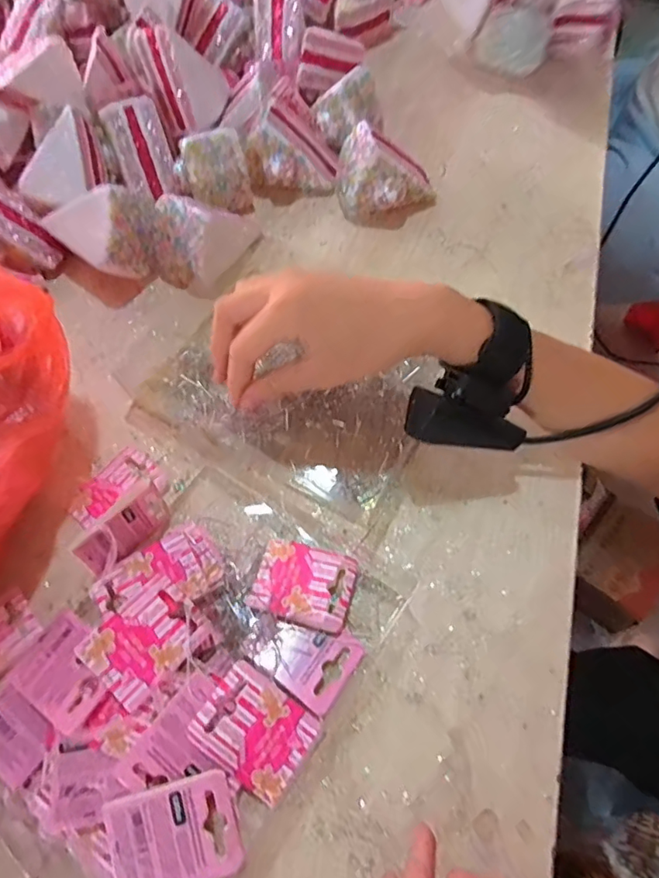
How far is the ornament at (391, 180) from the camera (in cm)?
47.8
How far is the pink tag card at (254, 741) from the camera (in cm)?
27.4
